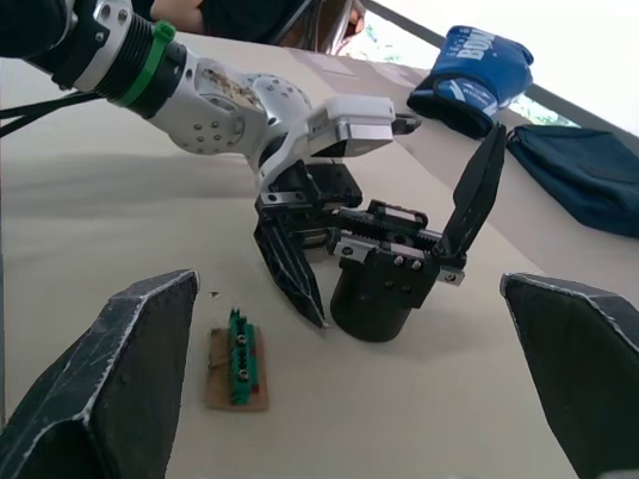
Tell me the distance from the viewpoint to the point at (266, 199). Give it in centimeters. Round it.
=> Around 27 centimeters.
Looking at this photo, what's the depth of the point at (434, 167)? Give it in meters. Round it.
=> About 0.53 meters.
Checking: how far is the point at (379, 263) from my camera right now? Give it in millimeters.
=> Somewhere near 242 millimeters.
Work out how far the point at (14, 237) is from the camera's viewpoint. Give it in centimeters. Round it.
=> Somewhere near 27 centimeters.
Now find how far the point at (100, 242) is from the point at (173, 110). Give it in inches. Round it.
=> Looks like 4 inches.
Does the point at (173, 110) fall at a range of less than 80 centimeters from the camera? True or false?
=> True.
